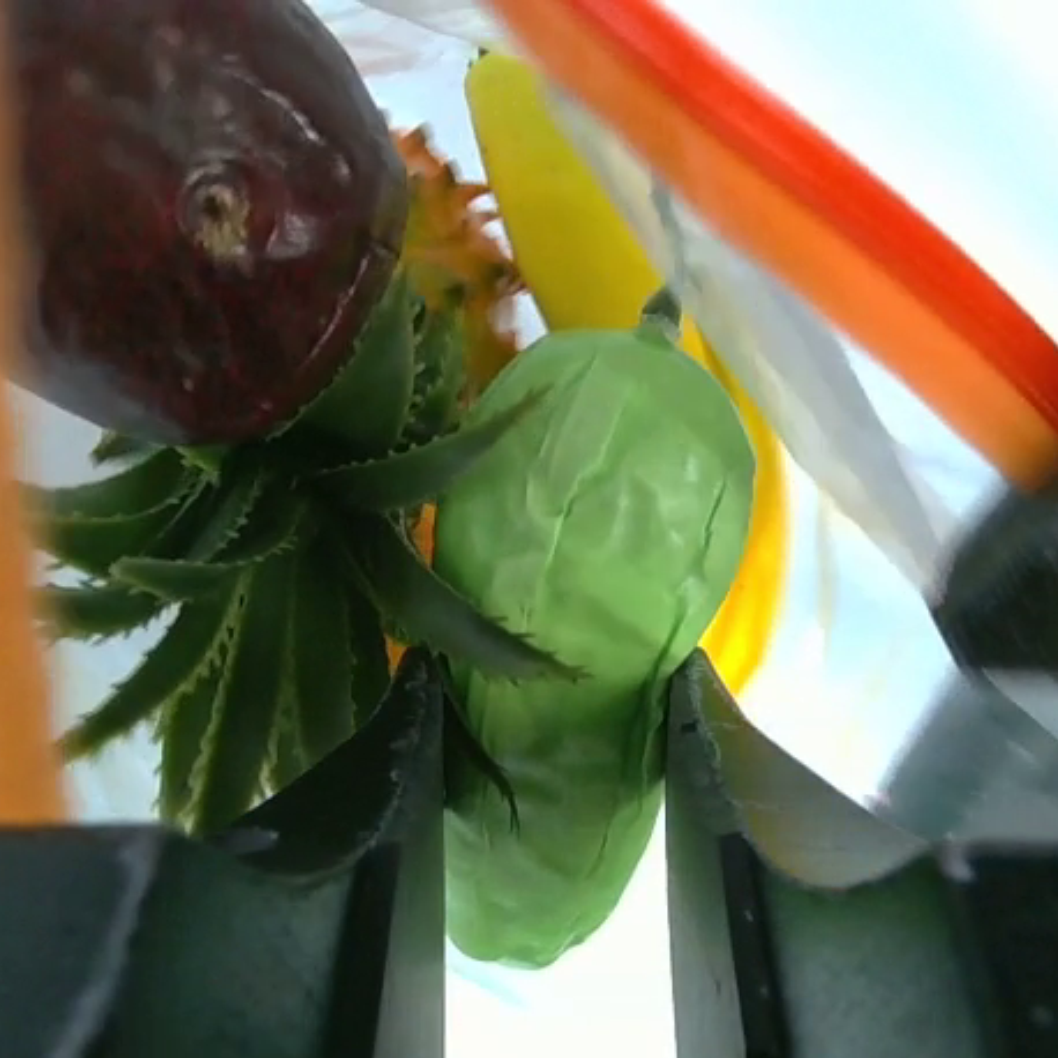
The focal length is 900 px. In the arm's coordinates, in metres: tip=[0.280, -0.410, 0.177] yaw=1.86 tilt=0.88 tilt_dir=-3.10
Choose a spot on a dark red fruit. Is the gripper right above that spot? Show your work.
Dark red fruit: at (215, 185)
Where the gripper would land: (559, 650)
Gap right in the image ≈ -0.049 m
Gap up in the image ≈ 0.057 m
Image right, in the arm's axes = (cos(yaw), sin(yaw)) = (cos(1.86), sin(1.86)) = (-0.285, 0.958)
Image up, in the arm's axes = (-sin(yaw), cos(yaw)) = (-0.958, -0.285)
Move = gap right × image right + gap up × image up = -0.049 × (-0.285, 0.958) + 0.057 × (-0.958, -0.285) = (-0.041, -0.063) m
New position = tip + move = (0.280, -0.410) + (-0.041, -0.063) = (0.239, -0.473) m
Distance to move = √((-0.041)² + (-0.063)²) = 0.075 m
Lined up (within 0.02 m)? 0.075 ≥ 0.02, so no
